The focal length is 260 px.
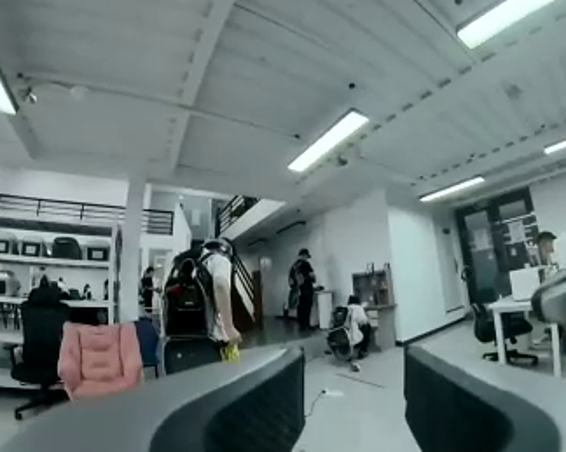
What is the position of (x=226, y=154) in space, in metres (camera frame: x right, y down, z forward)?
(-0.769, -0.935, 3.520)

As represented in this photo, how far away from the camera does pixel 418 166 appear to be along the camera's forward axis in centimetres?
375.9

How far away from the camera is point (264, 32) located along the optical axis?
172.8cm

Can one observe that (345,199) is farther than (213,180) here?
Yes

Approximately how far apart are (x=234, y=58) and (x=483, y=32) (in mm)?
1830

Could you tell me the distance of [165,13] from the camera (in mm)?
1554

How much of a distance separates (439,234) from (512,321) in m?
3.07

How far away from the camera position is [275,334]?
4.72 m

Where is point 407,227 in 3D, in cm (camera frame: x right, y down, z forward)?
(222.5, 3.6, 437.1)

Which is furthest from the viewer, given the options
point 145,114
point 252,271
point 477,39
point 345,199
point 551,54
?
point 252,271

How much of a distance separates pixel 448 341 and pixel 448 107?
11.600ft

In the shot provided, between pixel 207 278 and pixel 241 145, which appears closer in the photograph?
pixel 207 278

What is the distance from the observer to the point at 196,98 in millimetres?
2453

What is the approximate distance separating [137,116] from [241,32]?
1555 millimetres

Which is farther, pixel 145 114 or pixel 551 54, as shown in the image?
pixel 145 114

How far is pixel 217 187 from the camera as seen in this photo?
13.363 ft

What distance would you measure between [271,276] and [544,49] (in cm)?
654.0

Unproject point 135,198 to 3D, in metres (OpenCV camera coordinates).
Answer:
(-1.967, -0.356, 3.478)

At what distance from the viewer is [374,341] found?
4.16 metres

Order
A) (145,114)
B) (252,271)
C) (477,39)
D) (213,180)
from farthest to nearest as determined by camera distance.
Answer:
(252,271), (213,180), (145,114), (477,39)

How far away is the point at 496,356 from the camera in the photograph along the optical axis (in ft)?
6.91

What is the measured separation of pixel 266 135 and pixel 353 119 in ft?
4.29

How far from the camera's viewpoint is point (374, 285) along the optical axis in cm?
437.3
